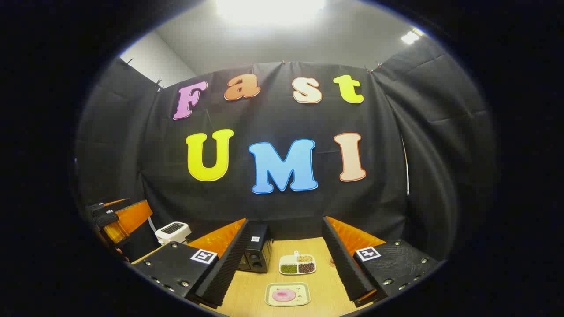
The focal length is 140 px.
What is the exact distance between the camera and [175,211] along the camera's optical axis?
0.639 m

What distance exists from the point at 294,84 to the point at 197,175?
0.830m

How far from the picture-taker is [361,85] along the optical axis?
2.366 feet

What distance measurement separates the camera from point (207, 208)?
693 mm

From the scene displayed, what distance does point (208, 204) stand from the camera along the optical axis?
2.277 ft

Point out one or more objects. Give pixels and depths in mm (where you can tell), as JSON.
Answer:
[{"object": "white toaster", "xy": [172, 231]}, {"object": "oven", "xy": [256, 254], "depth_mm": 389}, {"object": "wooden table", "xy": [326, 281]}]

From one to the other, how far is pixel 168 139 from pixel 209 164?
38.6 centimetres

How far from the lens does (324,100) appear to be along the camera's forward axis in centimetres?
71.9

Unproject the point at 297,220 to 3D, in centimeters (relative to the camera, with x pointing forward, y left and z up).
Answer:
(69.9, -7.8, -36.4)

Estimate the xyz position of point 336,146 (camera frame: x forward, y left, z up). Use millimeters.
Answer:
(701, -286, 91)

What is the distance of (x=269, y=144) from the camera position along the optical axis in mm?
706

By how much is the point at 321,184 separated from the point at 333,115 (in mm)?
434

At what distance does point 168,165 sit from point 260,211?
65.8cm

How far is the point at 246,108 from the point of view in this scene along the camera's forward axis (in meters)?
0.717

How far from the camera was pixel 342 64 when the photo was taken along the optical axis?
2.475 ft
